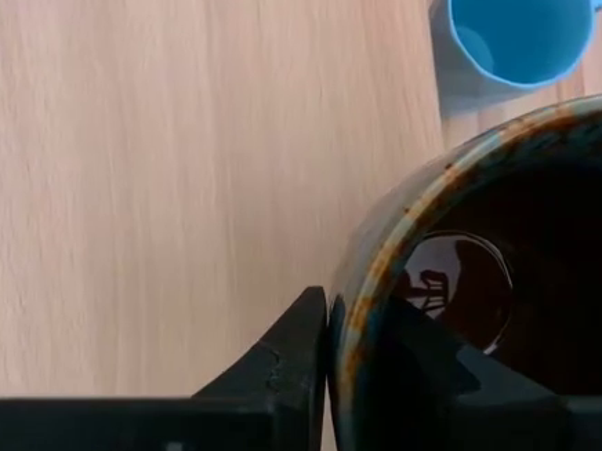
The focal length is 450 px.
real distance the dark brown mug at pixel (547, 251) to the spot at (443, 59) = 15 centimetres
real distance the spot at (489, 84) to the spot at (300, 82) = 13 centimetres
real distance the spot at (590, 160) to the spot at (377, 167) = 9 centimetres
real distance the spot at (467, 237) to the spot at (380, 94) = 7 centimetres
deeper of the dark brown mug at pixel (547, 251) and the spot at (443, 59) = the spot at (443, 59)
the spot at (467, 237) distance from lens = 17 centimetres
